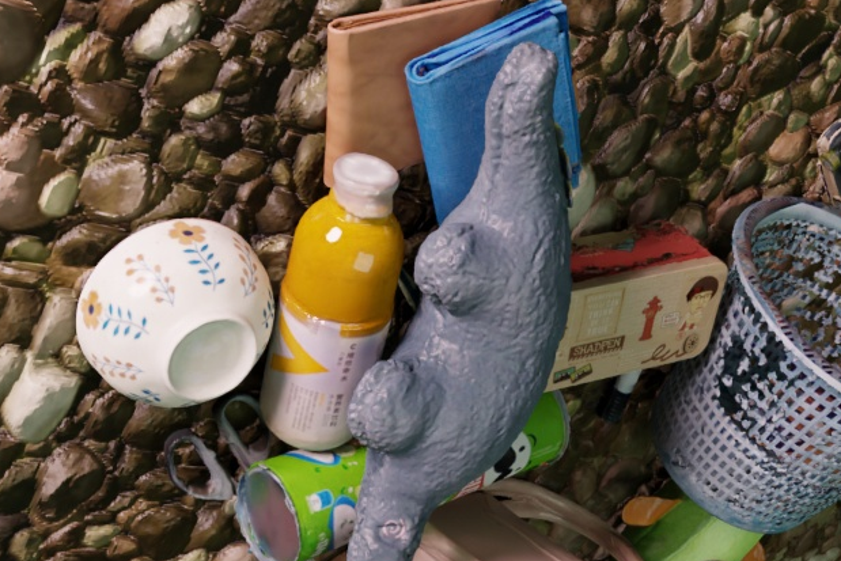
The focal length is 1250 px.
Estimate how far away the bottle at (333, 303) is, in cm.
73.6
